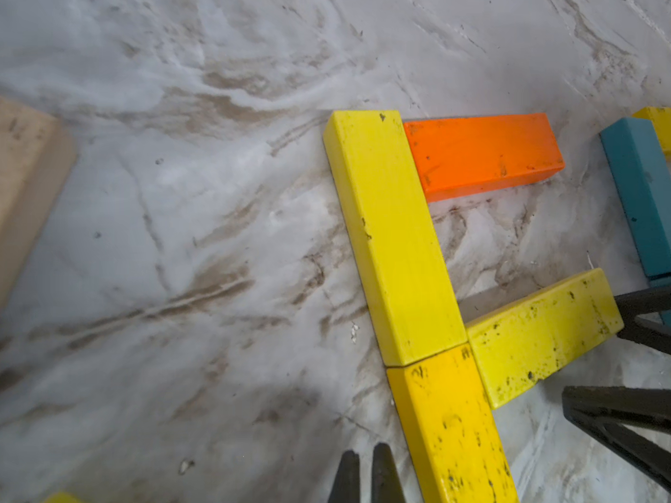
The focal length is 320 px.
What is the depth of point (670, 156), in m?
0.215
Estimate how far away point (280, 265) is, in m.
0.112
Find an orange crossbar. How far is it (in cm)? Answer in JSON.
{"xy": [476, 155], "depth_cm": 14.0}
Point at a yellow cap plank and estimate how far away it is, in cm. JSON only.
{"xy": [537, 335], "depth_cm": 13.0}
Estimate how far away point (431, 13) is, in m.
0.168
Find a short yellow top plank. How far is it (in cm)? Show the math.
Location: (441, 402)
Edges: (418, 477), (502, 450)
Size in the image = √((502 − 418)² + (477 − 450)²) = 88 px
Actual size ≈ 3.1 cm
Depth = focal length × actual size / size in the image = 320 × 3.1 / 88 = 11.3 cm
